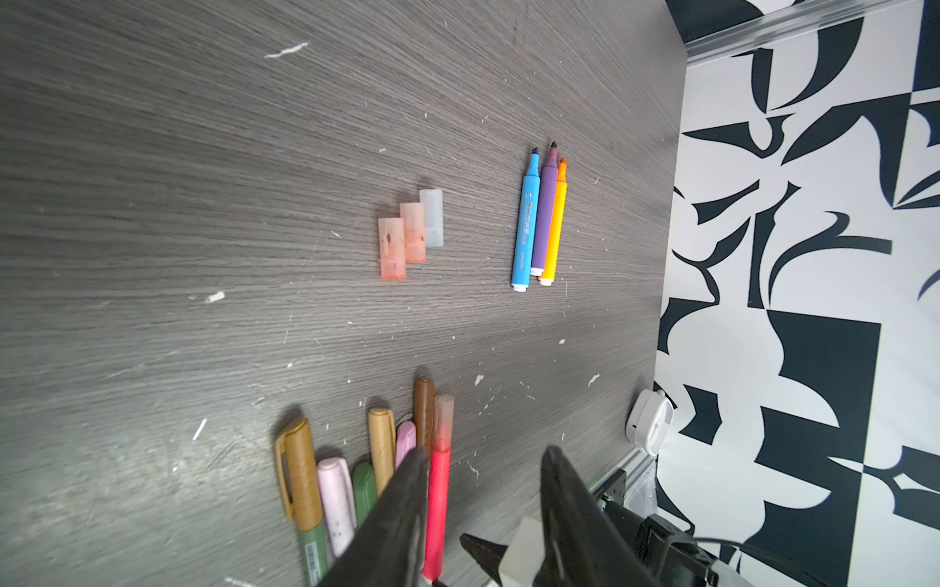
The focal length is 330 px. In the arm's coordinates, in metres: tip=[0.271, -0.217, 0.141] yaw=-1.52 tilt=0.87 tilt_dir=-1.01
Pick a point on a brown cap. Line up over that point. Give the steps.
Brown cap: at (295, 441)
Spot straight below the gripper: (309, 363)
Offset right in the picture ~ -0.012 m
Offset up in the picture ~ -0.033 m
Picture right, in the arm's axes = (cos(yaw), sin(yaw)) = (cos(-1.52), sin(-1.52)) = (0.051, -0.999)
Picture up, in the arm's axes = (-sin(yaw), cos(yaw)) = (0.999, 0.051)
Move = offset right * picture right + offset up * picture up = -0.012 * (0.051, -0.999) + (-0.033) * (0.999, 0.051) = (-0.034, 0.010) m
Goal = tip + move = (0.271, -0.217) + (-0.034, 0.010) = (0.237, -0.207) m
Length of the move = sqrt((-0.034)**2 + 0.010**2) = 0.035 m
Lined up to begin with (within 0.02 m)? 0.035 >= 0.02, so no
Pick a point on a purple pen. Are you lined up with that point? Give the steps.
Purple pen: at (550, 172)
Spot straight below the gripper: (309, 363)
Offset right in the picture ~ 0.215 m
Offset up in the picture ~ 0.129 m
Picture right, in the arm's axes = (cos(yaw), sin(yaw)) = (cos(-1.52), sin(-1.52)) = (0.051, -0.999)
Picture up, in the arm's axes = (-sin(yaw), cos(yaw)) = (0.999, 0.051)
Move = offset right * picture right + offset up * picture up = 0.215 * (0.051, -0.999) + 0.129 * (0.999, 0.051) = (0.140, -0.208) m
Goal = tip + move = (0.271, -0.217) + (0.140, -0.208) = (0.411, -0.425) m
Length of the move = sqrt(0.140**2 + (-0.208)**2) = 0.251 m
Lined up (within 0.02 m)? 0.251 >= 0.02, so no
